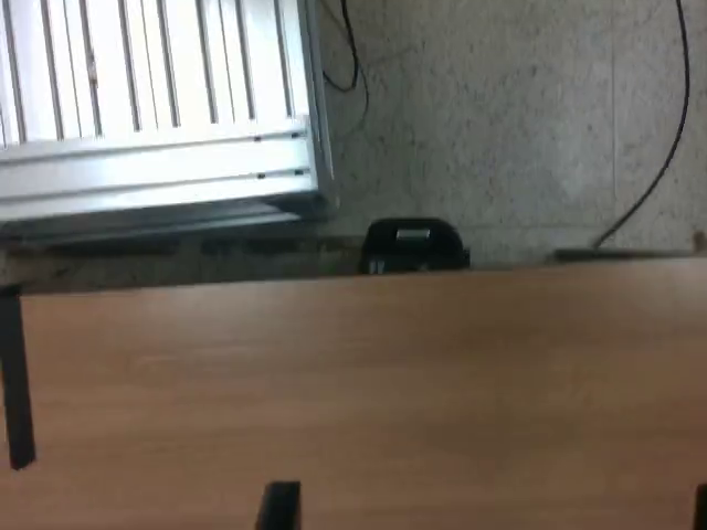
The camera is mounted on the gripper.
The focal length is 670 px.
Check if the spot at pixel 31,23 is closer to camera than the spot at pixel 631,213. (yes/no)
Yes
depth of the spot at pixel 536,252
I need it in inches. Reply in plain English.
It's about 52.3 inches away.
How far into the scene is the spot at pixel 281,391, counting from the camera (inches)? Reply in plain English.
The camera is 23.6 inches from the spot at pixel 281,391.
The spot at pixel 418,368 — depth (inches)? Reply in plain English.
About 23.6 inches from the camera.
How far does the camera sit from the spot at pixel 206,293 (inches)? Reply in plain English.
That's 23.5 inches.
